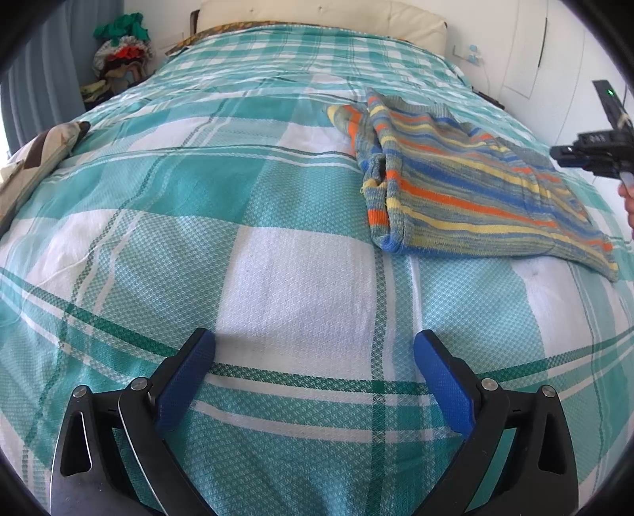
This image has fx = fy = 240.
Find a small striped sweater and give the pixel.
(456, 191)
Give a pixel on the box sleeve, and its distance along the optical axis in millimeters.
I can't see the box sleeve here.
